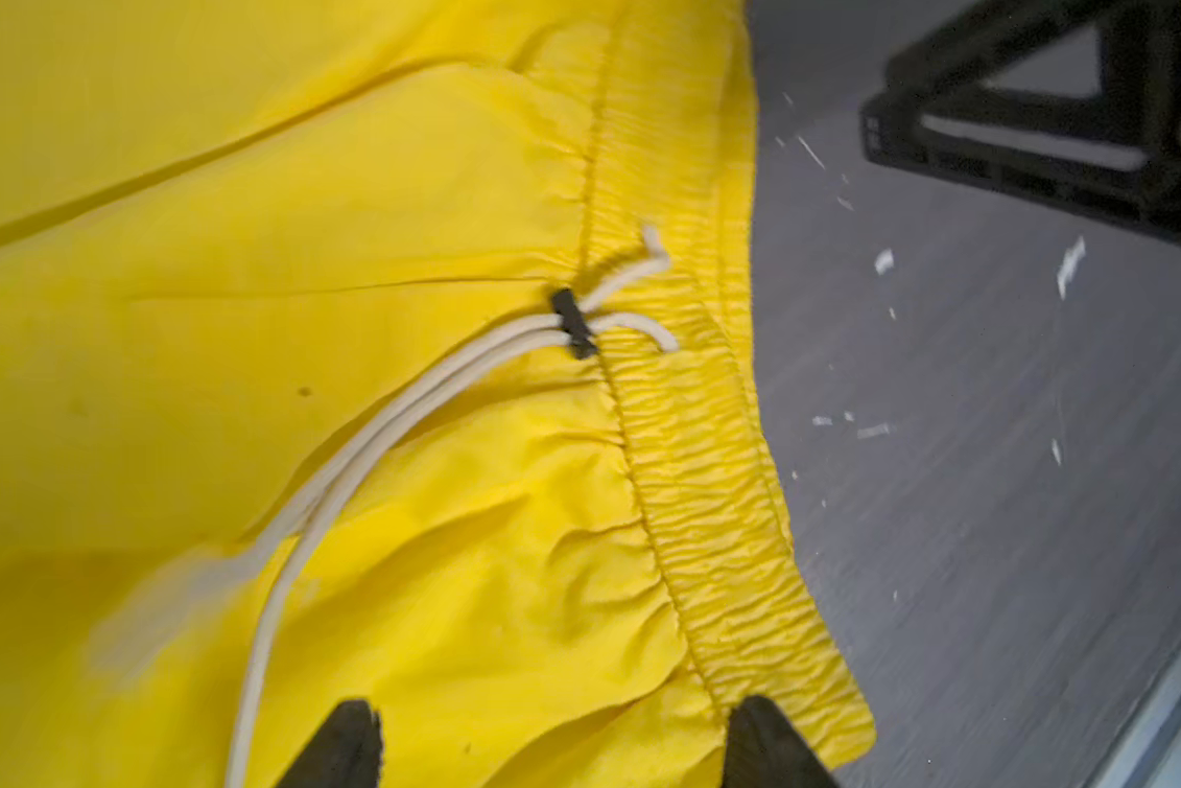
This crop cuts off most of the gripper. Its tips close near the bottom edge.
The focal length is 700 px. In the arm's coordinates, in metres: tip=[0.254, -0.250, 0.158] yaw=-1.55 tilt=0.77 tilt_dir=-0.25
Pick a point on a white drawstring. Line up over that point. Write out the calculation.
White drawstring: pixel (137, 638)
Where the gripper would land: (431, 640)
Offset right in the picture ≈ -0.078 m
Offset up in the picture ≈ 0.005 m
Picture right, in the arm's axes = (cos(yaw), sin(yaw)) = (cos(-1.55), sin(-1.55)) = (0.021, -1.000)
Picture up, in the arm's axes = (-sin(yaw), cos(yaw)) = (1.000, 0.021)
Move = offset right × picture right + offset up × picture up = -0.078 × (0.021, -1.000) + 0.005 × (1.000, 0.021) = (0.003, 0.078) m
Target = tip + move = (0.254, -0.250) + (0.003, 0.078) = (0.257, -0.172) m
Distance to move = √(0.003² + 0.078²) = 0.078 m
Lined up before the move (within 0.02 m)? 0.078 ≥ 0.02, so no
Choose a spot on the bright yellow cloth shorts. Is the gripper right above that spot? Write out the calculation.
Bright yellow cloth shorts: pixel (80, 93)
Where the gripper would land: (431, 640)
Offset right in the picture ≈ -0.118 m
Offset up in the picture ≈ 0.156 m
Picture right, in the arm's axes = (cos(yaw), sin(yaw)) = (cos(-1.55), sin(-1.55)) = (0.021, -1.000)
Picture up, in the arm's axes = (-sin(yaw), cos(yaw)) = (1.000, 0.021)
Move = offset right × picture right + offset up × picture up = -0.118 × (0.021, -1.000) + 0.156 × (1.000, 0.021) = (0.154, 0.121) m
Target = tip + move = (0.254, -0.250) + (0.154, 0.121) = (0.408, -0.129) m
Distance to move = √(0.154² + 0.121²) = 0.196 m
Lined up (within 0.02 m)? 0.196 ≥ 0.02, so no
